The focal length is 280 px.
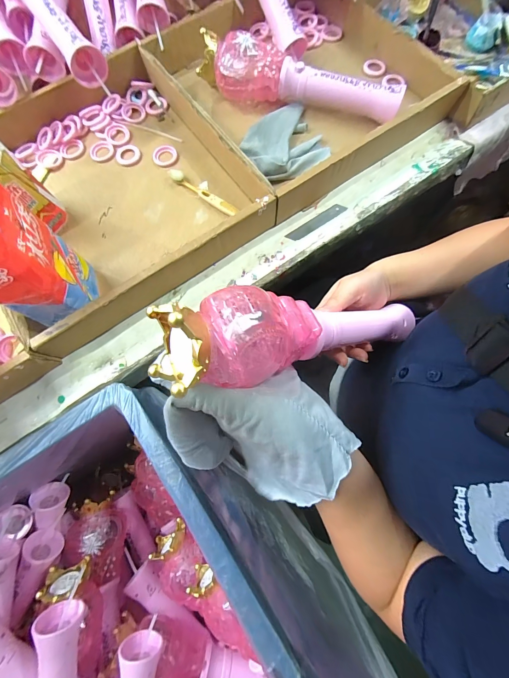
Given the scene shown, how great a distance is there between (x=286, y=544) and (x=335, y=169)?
60.8 centimetres

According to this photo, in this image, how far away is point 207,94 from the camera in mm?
488

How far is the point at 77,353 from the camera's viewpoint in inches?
14.59

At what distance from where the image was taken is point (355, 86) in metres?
0.42

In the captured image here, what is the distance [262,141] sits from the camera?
438 mm

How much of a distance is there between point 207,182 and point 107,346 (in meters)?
0.28

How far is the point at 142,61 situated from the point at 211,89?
111mm

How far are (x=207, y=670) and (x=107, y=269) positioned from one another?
1.870 feet

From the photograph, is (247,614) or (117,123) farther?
(117,123)

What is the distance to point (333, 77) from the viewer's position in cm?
41.9

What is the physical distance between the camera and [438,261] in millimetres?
351

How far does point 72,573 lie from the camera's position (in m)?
0.41

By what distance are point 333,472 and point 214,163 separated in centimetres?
45.6

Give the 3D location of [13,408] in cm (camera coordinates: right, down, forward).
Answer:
(-30.2, 8.7, 35.6)

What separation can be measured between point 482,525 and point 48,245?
425 mm

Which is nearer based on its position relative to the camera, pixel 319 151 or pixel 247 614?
pixel 247 614

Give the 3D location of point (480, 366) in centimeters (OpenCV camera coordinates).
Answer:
(16.6, 2.0, 20.8)

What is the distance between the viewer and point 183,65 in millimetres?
499

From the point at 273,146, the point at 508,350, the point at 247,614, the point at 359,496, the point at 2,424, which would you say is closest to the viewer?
the point at 508,350

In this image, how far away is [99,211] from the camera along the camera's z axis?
0.43 m

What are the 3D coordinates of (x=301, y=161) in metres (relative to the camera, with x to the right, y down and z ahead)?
(0.070, -0.268, 0.428)

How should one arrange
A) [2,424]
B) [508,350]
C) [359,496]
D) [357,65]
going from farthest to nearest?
[357,65] → [2,424] → [359,496] → [508,350]

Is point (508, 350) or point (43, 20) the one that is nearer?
point (508, 350)
